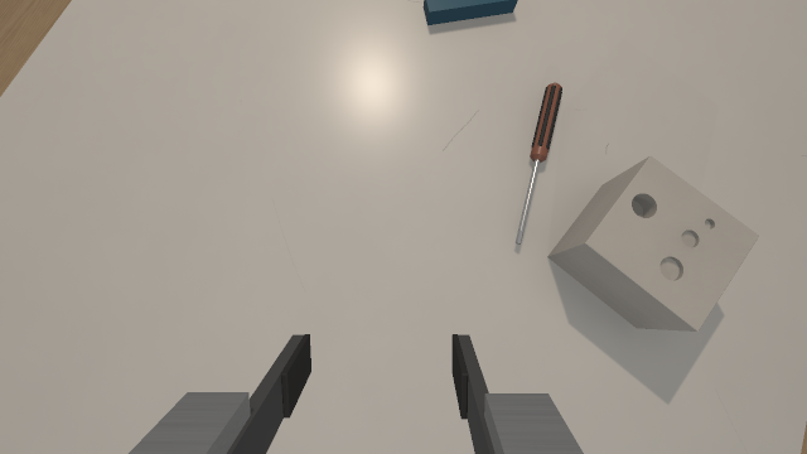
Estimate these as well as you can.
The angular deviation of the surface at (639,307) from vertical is 0 deg.
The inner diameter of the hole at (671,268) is 1.5 cm.
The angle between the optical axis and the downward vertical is 13 deg.
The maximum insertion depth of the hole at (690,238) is 0.3 cm.
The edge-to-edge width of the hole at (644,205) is 1.7 cm.
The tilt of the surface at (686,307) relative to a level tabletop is 0 deg.
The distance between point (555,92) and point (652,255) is 15.2 cm.
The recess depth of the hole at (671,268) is 0.4 cm.
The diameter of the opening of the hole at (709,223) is 0.7 cm.
